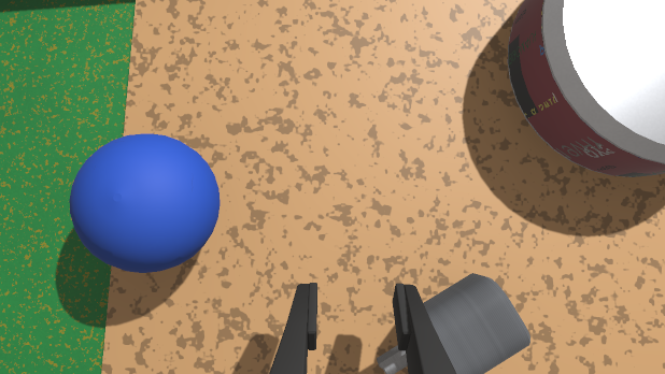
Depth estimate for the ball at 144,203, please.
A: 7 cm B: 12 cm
B
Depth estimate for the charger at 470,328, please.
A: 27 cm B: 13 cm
B
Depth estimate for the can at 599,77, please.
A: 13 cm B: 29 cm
A
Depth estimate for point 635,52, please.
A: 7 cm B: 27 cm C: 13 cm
C
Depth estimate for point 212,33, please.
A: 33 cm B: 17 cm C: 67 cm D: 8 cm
B
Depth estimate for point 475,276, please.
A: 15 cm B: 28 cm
A
